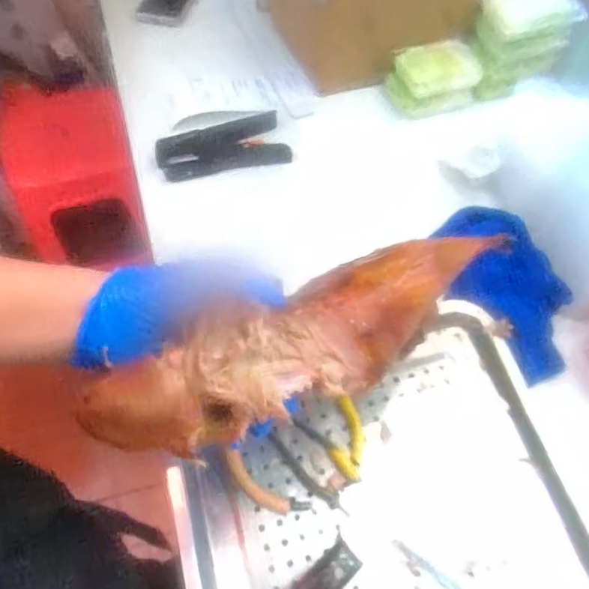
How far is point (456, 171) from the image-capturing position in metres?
0.665

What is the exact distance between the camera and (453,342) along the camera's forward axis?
539 millimetres

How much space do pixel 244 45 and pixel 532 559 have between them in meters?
0.797

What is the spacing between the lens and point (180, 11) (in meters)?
0.896

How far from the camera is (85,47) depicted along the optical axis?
1.465 m

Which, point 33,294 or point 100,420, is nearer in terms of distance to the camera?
point 100,420

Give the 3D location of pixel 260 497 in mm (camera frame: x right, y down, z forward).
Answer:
(-30, 180, 470)

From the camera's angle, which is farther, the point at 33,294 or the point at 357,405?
the point at 357,405

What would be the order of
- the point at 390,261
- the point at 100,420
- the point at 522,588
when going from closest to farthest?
the point at 100,420 → the point at 390,261 → the point at 522,588

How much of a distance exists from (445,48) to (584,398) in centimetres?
47.0

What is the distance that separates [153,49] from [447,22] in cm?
48.6

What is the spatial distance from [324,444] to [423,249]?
0.727 ft

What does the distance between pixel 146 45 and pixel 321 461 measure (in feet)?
2.513

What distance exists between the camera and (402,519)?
457mm

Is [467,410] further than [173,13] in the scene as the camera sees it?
No

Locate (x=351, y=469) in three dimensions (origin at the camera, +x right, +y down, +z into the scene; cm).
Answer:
(5.2, 15.7, 47.9)

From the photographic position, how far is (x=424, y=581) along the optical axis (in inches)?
17.13

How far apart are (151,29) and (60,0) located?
0.660 metres

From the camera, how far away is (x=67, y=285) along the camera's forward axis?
1.091ft

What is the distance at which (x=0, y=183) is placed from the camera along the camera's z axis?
125.7 centimetres

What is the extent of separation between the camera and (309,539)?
0.453 m

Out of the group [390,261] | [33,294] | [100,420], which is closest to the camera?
[100,420]

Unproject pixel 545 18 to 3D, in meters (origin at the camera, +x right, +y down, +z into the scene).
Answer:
(0.308, -0.338, 0.651)
